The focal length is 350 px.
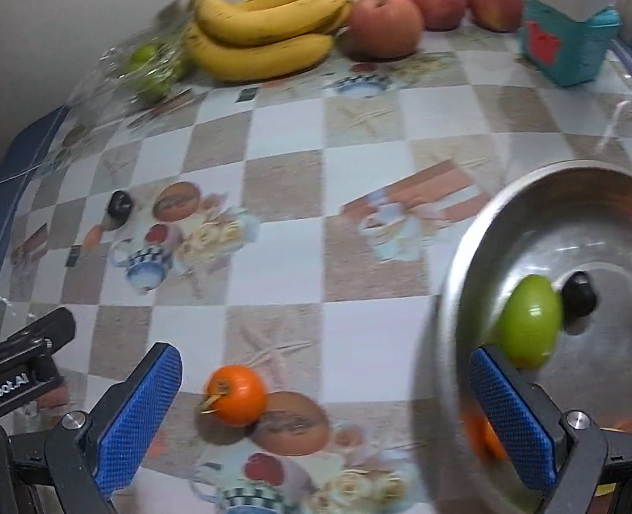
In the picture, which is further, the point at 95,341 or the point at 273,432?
the point at 95,341

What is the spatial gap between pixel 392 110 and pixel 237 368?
0.757 ft

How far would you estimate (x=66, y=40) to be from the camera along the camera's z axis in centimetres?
38.2

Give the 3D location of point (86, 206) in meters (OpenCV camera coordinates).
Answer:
(-0.253, -0.054, 0.322)

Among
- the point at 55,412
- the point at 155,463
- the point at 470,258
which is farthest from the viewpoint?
the point at 55,412

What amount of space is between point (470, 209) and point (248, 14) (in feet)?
0.92

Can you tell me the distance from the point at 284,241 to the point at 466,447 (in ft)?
0.57

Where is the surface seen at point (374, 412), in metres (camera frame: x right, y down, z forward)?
(0.033, 0.089, 0.184)

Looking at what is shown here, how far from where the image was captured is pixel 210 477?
18.5 centimetres

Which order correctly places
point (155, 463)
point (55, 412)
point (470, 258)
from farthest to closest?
point (55, 412) → point (155, 463) → point (470, 258)

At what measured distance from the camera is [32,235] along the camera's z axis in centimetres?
33.6

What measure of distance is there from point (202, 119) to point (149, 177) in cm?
8.0

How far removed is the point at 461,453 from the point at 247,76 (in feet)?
1.19

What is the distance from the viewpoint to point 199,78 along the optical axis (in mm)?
371

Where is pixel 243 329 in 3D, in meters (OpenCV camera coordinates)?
(-0.048, 0.048, 0.225)

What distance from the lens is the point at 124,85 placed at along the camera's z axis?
0.35m

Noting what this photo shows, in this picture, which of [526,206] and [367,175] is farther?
[367,175]

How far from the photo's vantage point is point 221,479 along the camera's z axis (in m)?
0.18

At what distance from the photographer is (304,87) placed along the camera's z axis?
0.30 metres

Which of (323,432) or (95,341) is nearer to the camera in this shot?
(323,432)

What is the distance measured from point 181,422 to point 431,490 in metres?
0.16

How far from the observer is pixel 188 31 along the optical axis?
318mm

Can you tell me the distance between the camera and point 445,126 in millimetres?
251
